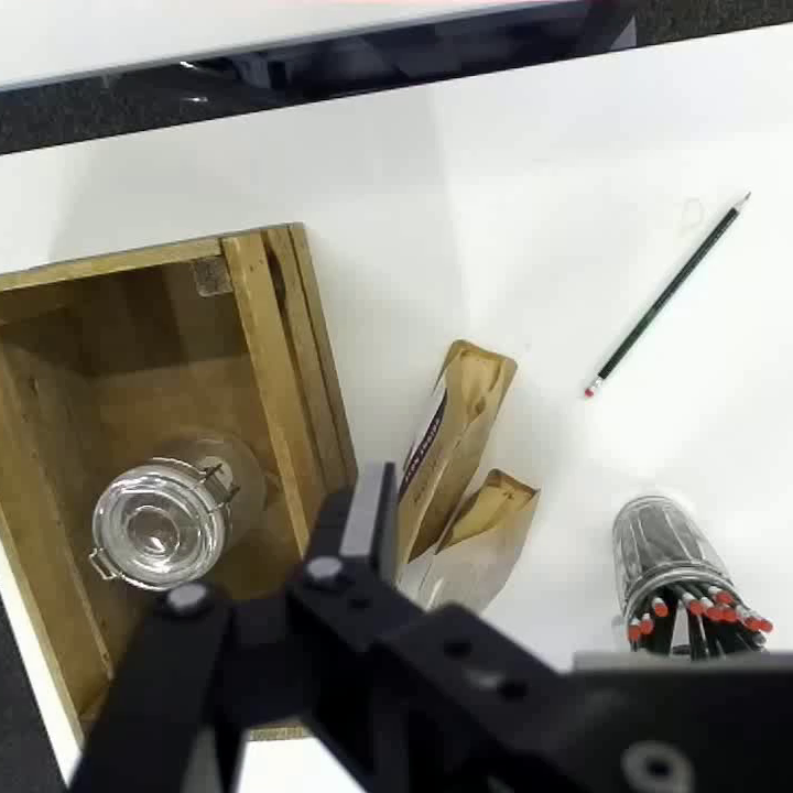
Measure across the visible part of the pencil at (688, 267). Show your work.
Physical size ~ 18.9 cm
Opposite edges: (585, 396), (748, 193)
Size in the image = sqrt((748 - 585)**2 + (396 - 193)**2) = 260 px
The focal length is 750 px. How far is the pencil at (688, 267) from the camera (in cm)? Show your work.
Distance from the camera = focal length * physical size / size in the image = 750 * 18.9 / 260 = 54.5 cm
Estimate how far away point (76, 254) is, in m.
0.606
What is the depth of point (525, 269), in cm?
57.4
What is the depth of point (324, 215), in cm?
57.8
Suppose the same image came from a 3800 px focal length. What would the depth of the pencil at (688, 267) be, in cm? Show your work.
Distance from the camera = focal length * physical size / size in the image = 3800 * 18.9 / 260 = 276.2 cm
